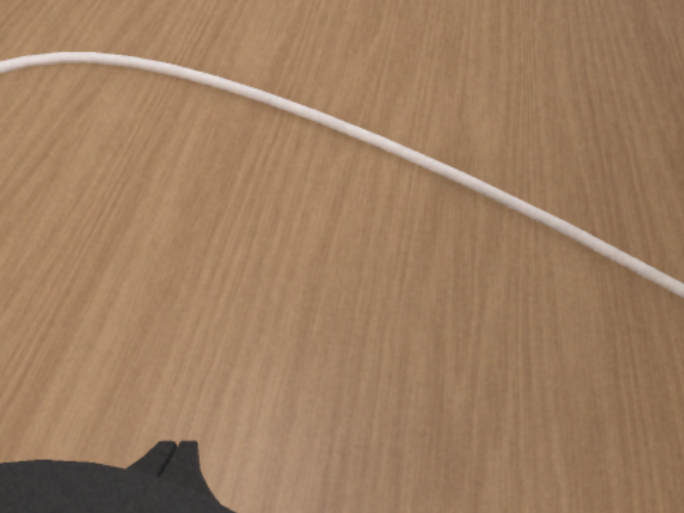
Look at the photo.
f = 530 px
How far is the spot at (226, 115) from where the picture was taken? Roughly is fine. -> 26 cm.
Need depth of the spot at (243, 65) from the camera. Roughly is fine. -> 28 cm.
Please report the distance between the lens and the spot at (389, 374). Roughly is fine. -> 20 cm.
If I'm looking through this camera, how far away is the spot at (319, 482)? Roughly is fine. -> 18 cm.
